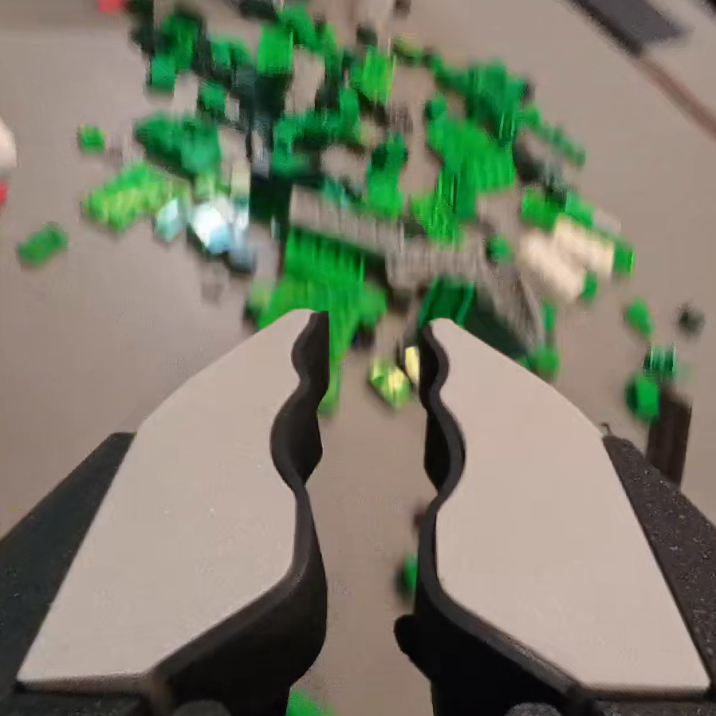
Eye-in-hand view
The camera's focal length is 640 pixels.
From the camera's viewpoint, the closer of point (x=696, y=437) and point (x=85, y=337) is point (x=85, y=337).
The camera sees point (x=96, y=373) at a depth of 207 mm.
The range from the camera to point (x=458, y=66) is 380 mm.
